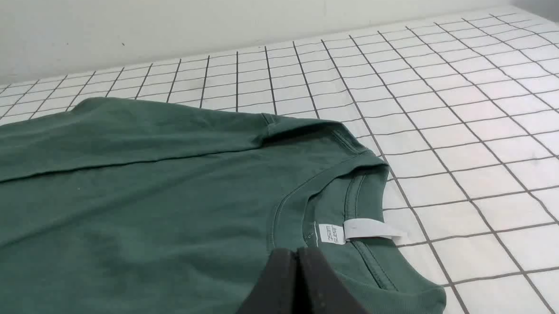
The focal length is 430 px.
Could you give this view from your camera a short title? Green garment on white tiles
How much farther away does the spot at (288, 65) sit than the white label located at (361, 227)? 11.6 in.
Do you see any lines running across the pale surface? Yes, dark lines divide the pale surface into a grid.
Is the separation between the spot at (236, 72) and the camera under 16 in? No.
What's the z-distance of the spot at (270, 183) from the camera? 15.0 in.
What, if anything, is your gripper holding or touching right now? I can't see anything held in my gripper, though its dark tip is over the green fabric and I can't tell if it's touching it.
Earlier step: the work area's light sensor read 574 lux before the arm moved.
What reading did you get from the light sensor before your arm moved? The light sensor read 574 lux.
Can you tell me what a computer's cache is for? A cache keeps frequently used data close at hand so it can be accessed more quickly.
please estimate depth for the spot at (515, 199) 12.8 in.
